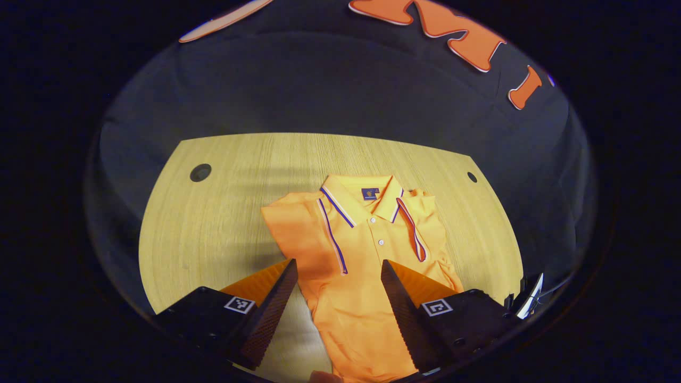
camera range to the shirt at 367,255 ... 11 in
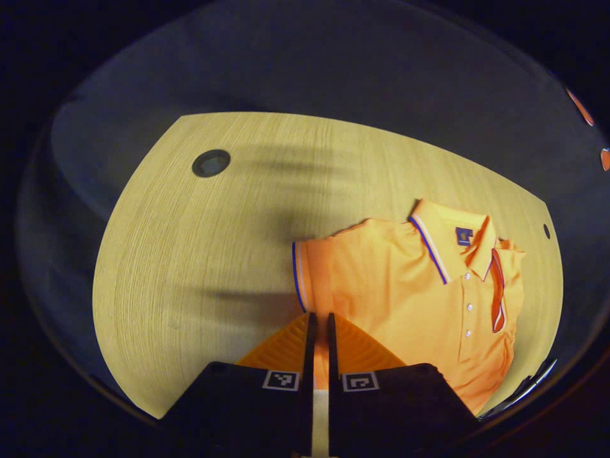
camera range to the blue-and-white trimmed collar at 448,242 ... 9 in
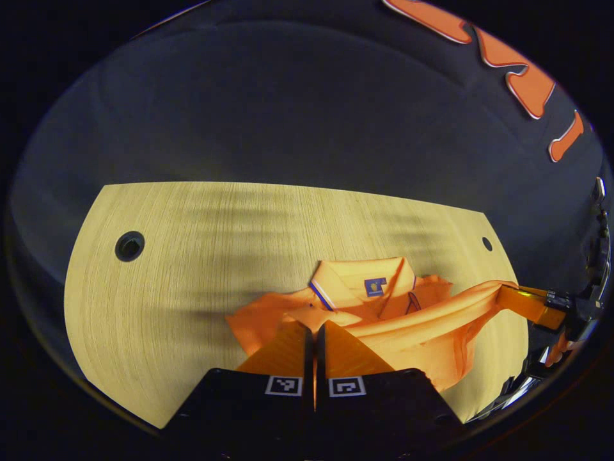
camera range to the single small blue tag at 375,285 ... 12 in
